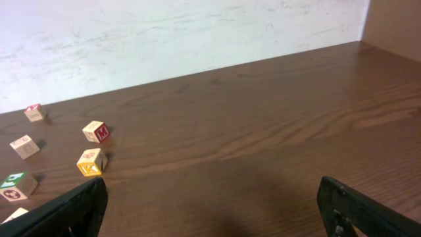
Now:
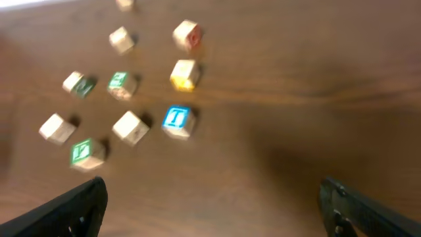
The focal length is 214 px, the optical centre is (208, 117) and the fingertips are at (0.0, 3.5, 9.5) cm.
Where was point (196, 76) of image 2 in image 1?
[103, 162]
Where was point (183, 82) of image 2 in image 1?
[89, 169]
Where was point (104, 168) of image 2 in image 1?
out of view
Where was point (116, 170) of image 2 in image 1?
out of view
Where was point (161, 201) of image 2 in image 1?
out of view
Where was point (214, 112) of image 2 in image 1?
[121, 189]
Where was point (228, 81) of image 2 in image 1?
[134, 161]
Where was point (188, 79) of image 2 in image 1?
[94, 165]
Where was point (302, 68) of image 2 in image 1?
[195, 138]
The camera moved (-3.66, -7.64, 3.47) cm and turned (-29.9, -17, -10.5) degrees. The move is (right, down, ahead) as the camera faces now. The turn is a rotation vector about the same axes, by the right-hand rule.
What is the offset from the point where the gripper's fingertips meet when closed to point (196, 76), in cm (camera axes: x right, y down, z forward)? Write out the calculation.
Same point in image 1: (103, 162)
Lens distortion: small
Corrected for the turn = (103, 162) rotated by (29.9, 17, 10.5) degrees = (176, 35)
Parallax in y = 35 - 76 = -41 px
Pixels from centre = 35 - 117 = -82 px
Depth = (focal length · move down - pixels from centre · move ahead) / parallax = (214 · (-7.64) - (-82) · 3.47) / (-41) = (-1634.96 - (-284.54)) / (-41) = -1350.42 / (-41) = 32.9 cm
Right of the camera = (x - centre x) · depth / focal length = (196 - 208) · 32.9 / 214 = -1.8 cm
Down from the camera = (y - centre y) · depth / focal length = (76 - 117) · 32.9 / 214 = -6.3 cm
From the fingertips = (right, down, depth) - fingertips = (-1.8, -6.3, 32.9) - (0.0, 3.5, 9.5) = (-1.8, -9.8, 23.4) cm
Between the fingers? no
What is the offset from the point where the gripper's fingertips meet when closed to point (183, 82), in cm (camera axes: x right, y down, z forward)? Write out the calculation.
Same point in image 1: (89, 169)
Lens distortion: small
Corrected for the turn = (89, 169) rotated by (29.9, 17, 10.5) degrees = (164, 39)
Parallax in y = 39 - 82 = -43 px
Pixels from centre = 39 - 117 = -78 px
Depth = (focal length · move down - pixels from centre · move ahead) / parallax = (214 · (-7.64) - (-78) · 3.47) / (-43) = (-1634.96 - (-270.66)) / (-43) = -1364.3 / (-43) = 31.7 cm
Right of the camera = (x - centre x) · depth / focal length = (183 - 208) · 31.7 / 214 = -3.7 cm
Down from the camera = (y - centre y) · depth / focal length = (82 - 117) · 31.7 / 214 = -5.2 cm
From the fingertips = (right, down, depth) - fingertips = (-3.7, -5.2, 31.7) - (0.0, 3.5, 9.5) = (-3.7, -8.7, 22.2) cm
Between the fingers? no
